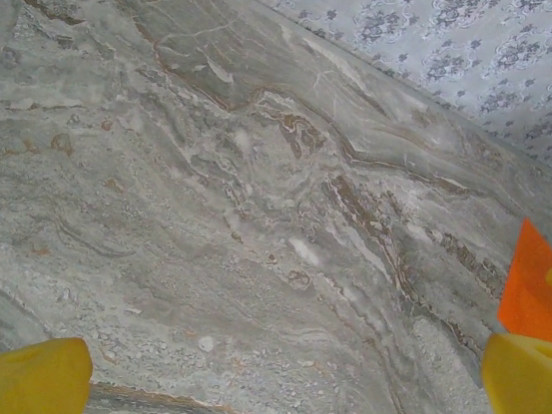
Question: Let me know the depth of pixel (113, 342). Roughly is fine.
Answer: 24 cm

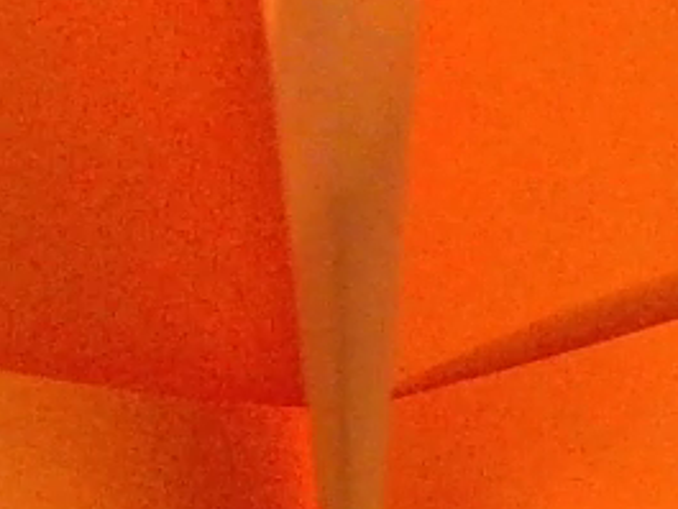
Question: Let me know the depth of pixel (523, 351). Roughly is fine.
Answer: 7 cm

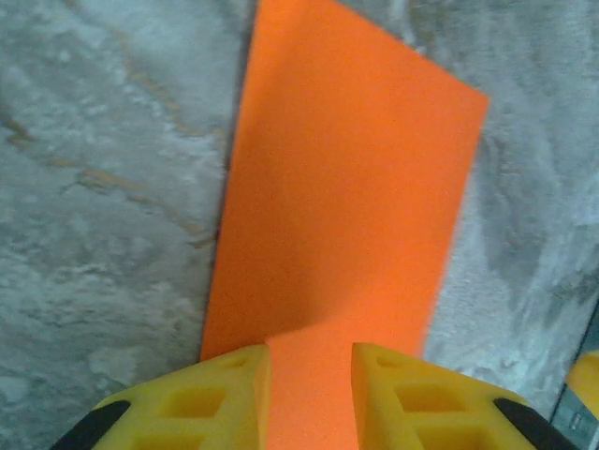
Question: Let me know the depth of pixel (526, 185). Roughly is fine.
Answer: 17 cm

